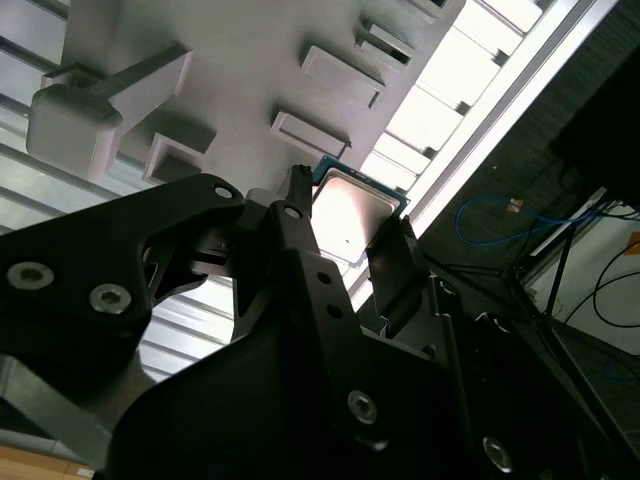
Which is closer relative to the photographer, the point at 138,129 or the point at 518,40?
the point at 518,40

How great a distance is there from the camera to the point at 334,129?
29.0 centimetres

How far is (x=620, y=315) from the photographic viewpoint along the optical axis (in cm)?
140.1

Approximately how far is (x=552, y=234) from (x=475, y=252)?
33.2 cm

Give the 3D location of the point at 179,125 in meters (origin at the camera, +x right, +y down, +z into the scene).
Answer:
(-0.100, -0.080, 0.282)

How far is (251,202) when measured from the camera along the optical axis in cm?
11.8

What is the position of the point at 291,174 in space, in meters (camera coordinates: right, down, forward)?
(-0.010, -0.022, 0.139)

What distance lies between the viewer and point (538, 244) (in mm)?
1130

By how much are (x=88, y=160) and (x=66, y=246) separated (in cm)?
10.2

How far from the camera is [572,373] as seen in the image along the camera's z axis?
101.4 centimetres

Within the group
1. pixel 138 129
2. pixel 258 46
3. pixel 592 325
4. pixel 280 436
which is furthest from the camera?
pixel 592 325

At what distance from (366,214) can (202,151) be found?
15.8 cm

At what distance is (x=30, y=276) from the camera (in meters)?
0.063

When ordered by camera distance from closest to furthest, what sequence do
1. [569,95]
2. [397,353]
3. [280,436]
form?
[280,436] → [397,353] → [569,95]

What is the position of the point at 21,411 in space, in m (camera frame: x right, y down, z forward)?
(-0.047, 0.027, 0.062)

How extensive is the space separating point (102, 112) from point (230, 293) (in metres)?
0.259

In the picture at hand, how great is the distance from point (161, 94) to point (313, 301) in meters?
0.209

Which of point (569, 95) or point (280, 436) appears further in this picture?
point (569, 95)

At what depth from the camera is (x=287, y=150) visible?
29.8 cm

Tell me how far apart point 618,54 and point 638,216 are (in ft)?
1.458

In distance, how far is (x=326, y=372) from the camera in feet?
0.216

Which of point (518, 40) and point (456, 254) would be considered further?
point (456, 254)

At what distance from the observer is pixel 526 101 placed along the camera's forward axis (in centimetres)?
28.8
